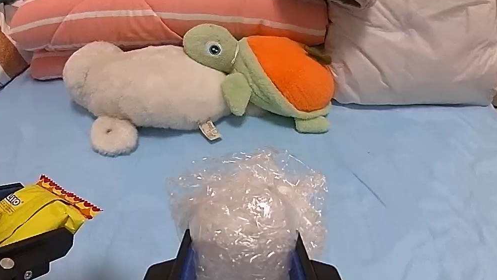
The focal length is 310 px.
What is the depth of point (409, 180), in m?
0.417
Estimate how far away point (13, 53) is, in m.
0.543
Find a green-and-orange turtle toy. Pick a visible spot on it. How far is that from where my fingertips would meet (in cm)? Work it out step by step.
Where the fingertips would meet: pixel (244, 247), depth ≈ 12.9 cm
Green-and-orange turtle toy: pixel (287, 78), depth ≈ 43.1 cm
Ahead = object depth - fingertip depth = 43.1 - 12.9 = 30.2 cm
Right of the fingertips ≈ 6.6 cm
Down from the fingertips ≈ -15.7 cm
Distance = √(ahead² + right² + down²) = √(30.2² + 6.6² + (-15.7)²) = 34.7 cm
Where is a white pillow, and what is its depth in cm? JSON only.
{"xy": [426, 44], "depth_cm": 44.6}
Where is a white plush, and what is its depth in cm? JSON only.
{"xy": [154, 85], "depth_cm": 40.9}
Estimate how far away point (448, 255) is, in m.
0.332
